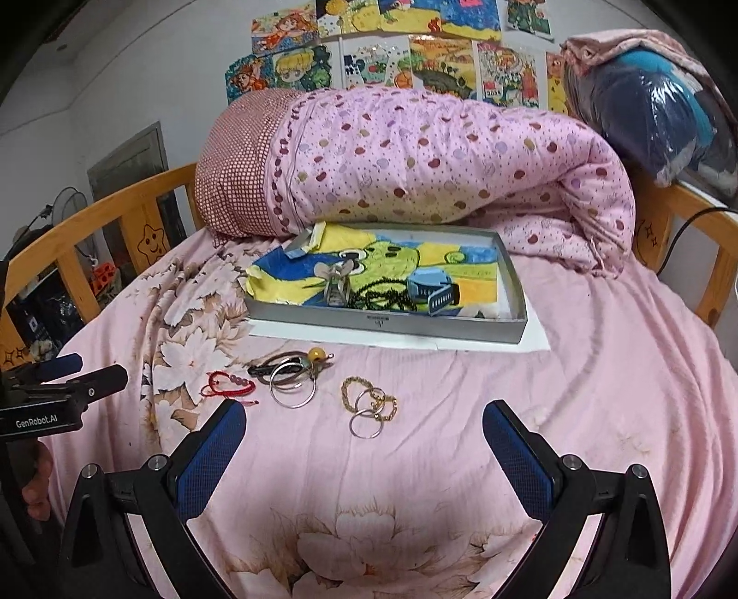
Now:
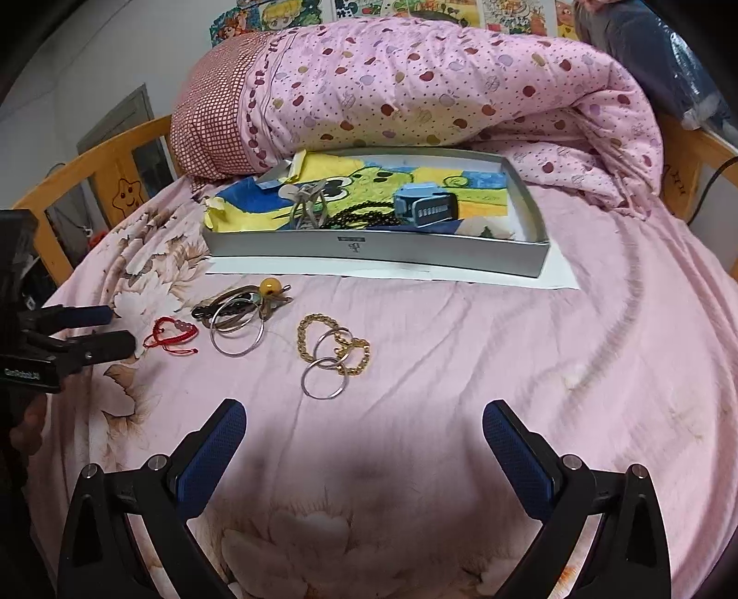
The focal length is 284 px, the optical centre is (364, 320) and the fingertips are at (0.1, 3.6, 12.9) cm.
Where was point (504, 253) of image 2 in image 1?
[493, 328]
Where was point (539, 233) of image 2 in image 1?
[520, 308]
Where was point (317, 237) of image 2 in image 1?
[349, 314]
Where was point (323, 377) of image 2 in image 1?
[365, 423]
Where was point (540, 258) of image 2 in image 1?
[520, 330]
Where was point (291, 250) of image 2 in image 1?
[325, 321]
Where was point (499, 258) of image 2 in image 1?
[489, 331]
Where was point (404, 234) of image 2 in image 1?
[419, 316]
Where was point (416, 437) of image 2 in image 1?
[434, 459]
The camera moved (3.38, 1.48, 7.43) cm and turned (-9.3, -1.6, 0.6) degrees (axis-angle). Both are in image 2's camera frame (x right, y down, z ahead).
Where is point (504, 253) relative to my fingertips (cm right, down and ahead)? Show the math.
Match in image 1: (493, 328)
Lens distortion: too large to triangulate
Estimated depth ≈ 20.0 cm
Right of the camera ≈ 11.1 cm
Down from the camera ≈ -5.3 cm
From the fingertips = (right, down, depth) - fingertips = (11.1, -5.3, 20.0) - (0.1, 3.6, 12.9) = (11.0, -8.9, 7.1) cm
Between the fingers? no
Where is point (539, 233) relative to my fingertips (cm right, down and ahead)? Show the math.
Match in image 1: (520, 308)
Lens distortion: too large to triangulate
Estimated depth ≈ 21.0 cm
Right of the camera ≈ 15.7 cm
Down from the camera ≈ -7.8 cm
From the fingertips = (right, down, depth) - fingertips = (15.7, -7.8, 21.0) - (0.1, 3.6, 12.9) = (15.6, -11.4, 8.1) cm
Between the fingers? no
